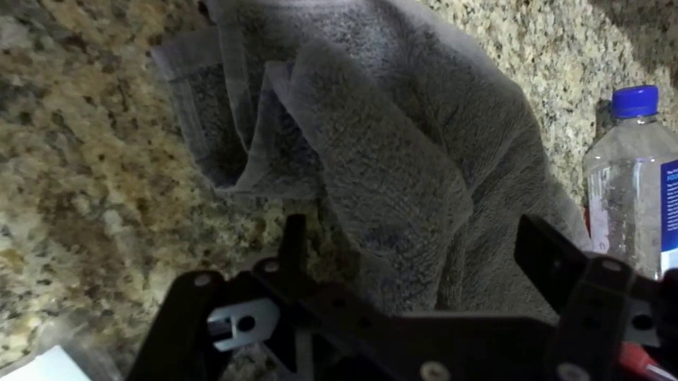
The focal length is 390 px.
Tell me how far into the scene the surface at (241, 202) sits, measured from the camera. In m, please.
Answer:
About 0.204 metres
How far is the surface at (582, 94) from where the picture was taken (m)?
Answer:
About 0.340 metres
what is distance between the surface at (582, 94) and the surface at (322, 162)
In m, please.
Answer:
About 0.291 metres
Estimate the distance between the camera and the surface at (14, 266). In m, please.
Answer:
About 0.160 metres
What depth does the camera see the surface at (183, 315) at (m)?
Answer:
About 0.094 metres
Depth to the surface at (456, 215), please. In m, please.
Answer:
About 0.194 metres
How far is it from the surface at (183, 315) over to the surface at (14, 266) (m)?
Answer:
About 0.117 metres
